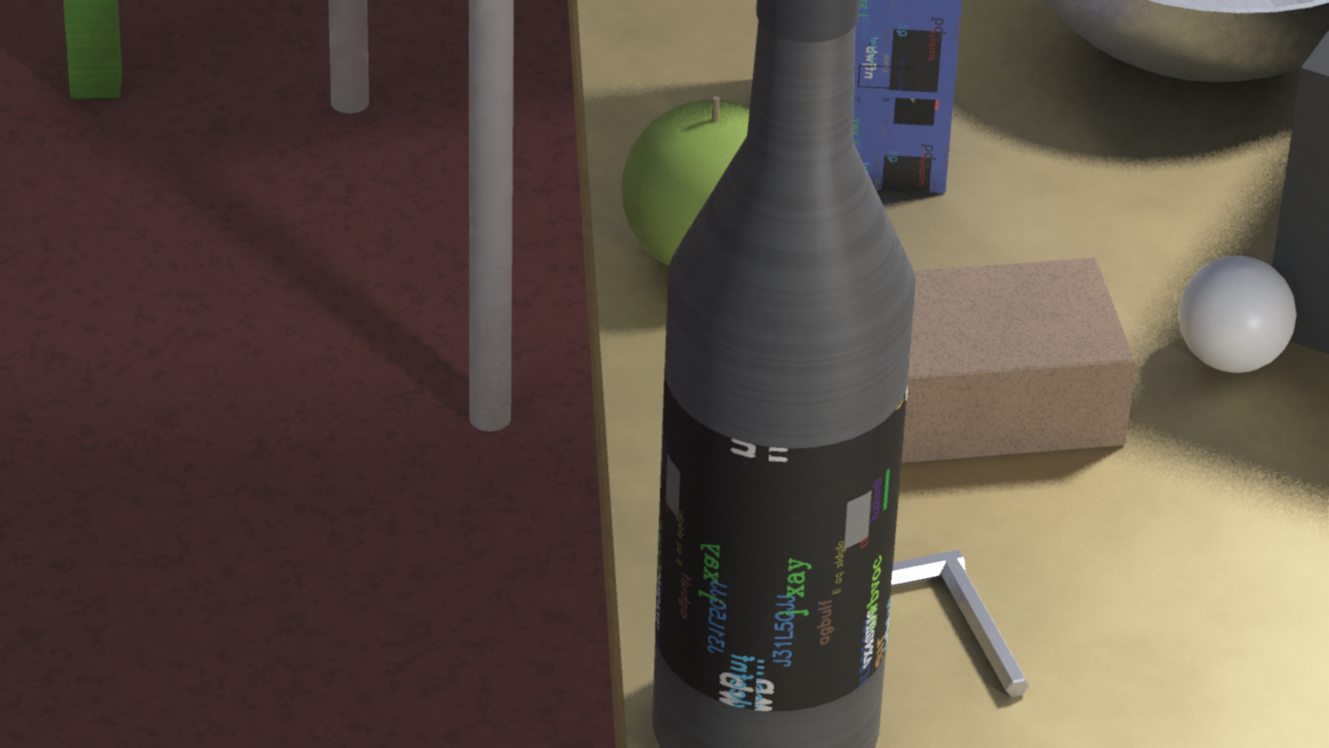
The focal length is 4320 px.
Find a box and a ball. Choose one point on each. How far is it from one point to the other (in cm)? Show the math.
Box: pixel (1016, 362), depth ≈ 152.9 cm
Ball: pixel (1237, 313), depth ≈ 156.4 cm
Gap in the image plane ≈ 8.5 cm
Depth gap = 156.4 - 152.9 = 3.5 cm
Distance = sqrt(gap in the image plane^2 + depth gap^2) = sqrt(8.5^2 + 3.5^2) = 9.2 cm
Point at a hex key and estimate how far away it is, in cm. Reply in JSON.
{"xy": [969, 608], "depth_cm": 147.7}
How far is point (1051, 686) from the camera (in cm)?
145.8
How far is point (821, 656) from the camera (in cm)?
137.5
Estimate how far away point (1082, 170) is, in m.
1.688
